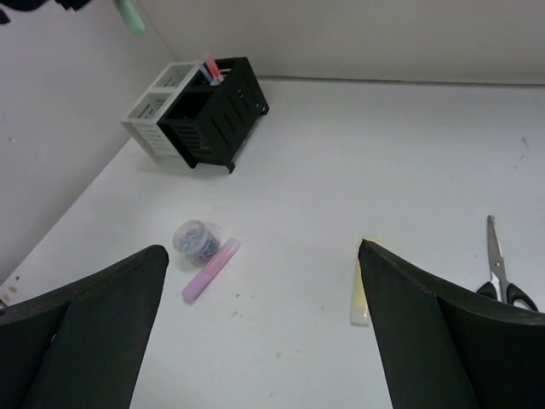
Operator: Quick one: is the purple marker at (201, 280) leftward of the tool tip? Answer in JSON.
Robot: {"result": true}
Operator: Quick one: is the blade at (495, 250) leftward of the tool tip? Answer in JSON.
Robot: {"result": false}
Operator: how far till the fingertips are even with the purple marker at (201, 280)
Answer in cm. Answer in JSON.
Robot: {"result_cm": 16.5}
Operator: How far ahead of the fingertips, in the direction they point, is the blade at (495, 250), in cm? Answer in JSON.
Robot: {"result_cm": 13.8}
